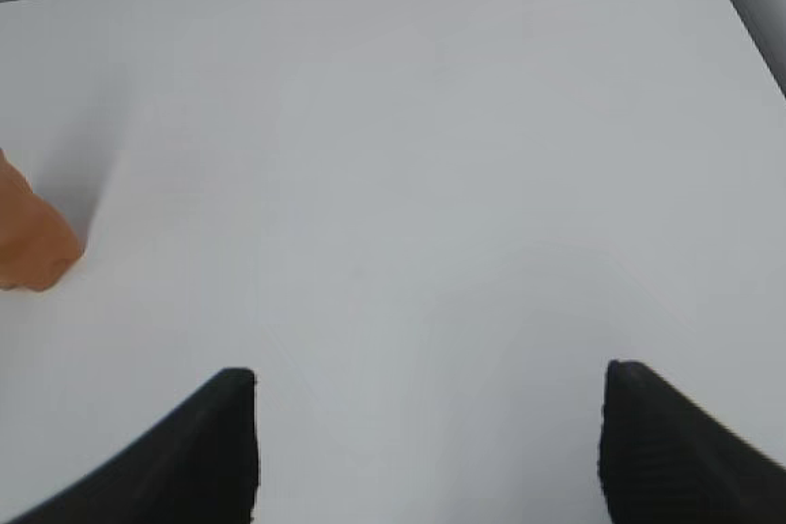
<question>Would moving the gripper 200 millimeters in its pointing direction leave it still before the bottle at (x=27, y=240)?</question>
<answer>Yes</answer>
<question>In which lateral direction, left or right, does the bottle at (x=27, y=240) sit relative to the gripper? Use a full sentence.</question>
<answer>To grasp the bottle at (x=27, y=240), the jaws have to slide left.</answer>
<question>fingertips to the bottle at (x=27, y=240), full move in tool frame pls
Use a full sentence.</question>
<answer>The TCP reaches the bottle at (x=27, y=240) after a tool-frame translation of 256 millimeters to the left, 86 millimeters down and 315 millimeters forward.</answer>
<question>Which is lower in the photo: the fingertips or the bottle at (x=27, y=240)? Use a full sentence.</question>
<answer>The fingertips are lower in the photo.</answer>
